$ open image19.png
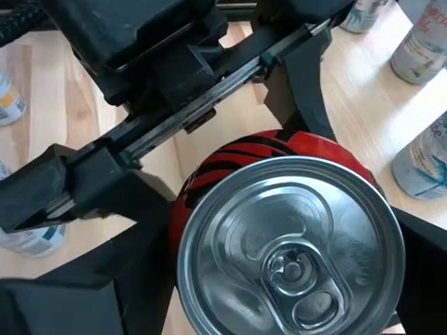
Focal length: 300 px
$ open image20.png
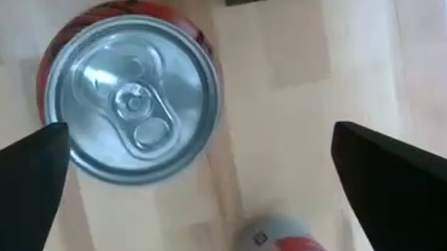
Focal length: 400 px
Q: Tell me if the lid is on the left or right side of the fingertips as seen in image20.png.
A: Left
